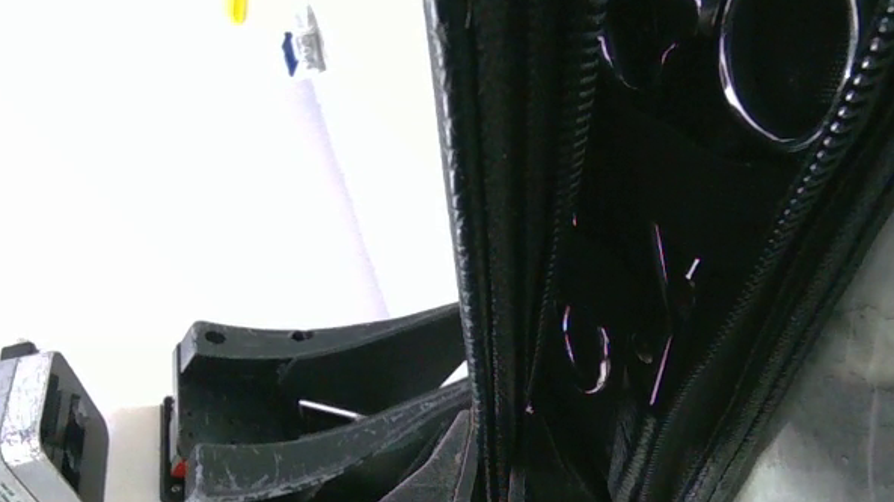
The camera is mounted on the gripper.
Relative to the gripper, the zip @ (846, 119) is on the right.
